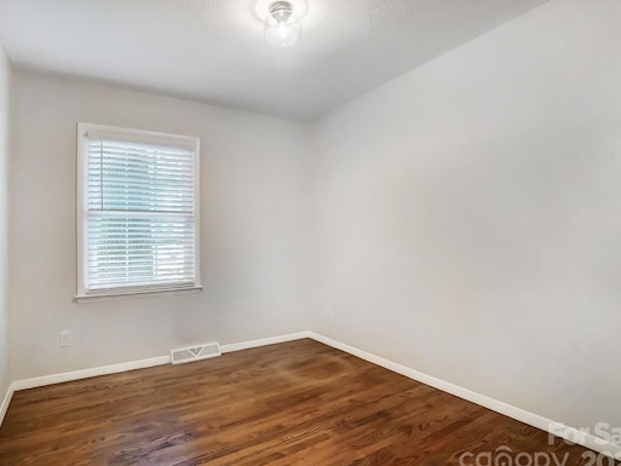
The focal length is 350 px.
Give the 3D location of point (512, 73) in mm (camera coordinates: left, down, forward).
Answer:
(-1333, -1060, 2437)

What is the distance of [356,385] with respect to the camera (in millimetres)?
2865

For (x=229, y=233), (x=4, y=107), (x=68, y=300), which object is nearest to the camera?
(x=4, y=107)

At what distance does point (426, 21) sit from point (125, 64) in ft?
7.42

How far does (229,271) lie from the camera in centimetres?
368

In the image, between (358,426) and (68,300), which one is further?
(68,300)

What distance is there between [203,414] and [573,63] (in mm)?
3192

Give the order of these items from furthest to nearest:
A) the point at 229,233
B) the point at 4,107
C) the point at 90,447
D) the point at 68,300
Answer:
the point at 229,233 → the point at 68,300 → the point at 4,107 → the point at 90,447

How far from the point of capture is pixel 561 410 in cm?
220

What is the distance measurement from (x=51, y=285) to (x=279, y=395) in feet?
6.91

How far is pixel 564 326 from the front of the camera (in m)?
2.19

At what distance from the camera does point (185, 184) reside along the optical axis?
3.43 meters

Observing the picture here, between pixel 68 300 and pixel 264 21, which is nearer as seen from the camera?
pixel 264 21

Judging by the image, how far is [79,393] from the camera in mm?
2577

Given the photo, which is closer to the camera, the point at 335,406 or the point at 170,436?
the point at 170,436

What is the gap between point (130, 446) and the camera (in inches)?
76.7

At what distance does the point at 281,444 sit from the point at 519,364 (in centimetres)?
162

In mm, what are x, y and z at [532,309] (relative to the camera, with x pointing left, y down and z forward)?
(-1403, 489, 2331)

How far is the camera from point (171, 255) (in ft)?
11.0

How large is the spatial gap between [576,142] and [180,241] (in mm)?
3168

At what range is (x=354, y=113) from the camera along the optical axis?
368 centimetres

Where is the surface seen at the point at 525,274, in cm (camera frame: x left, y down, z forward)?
(-138, 27, 236)

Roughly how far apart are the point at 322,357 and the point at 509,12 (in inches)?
124
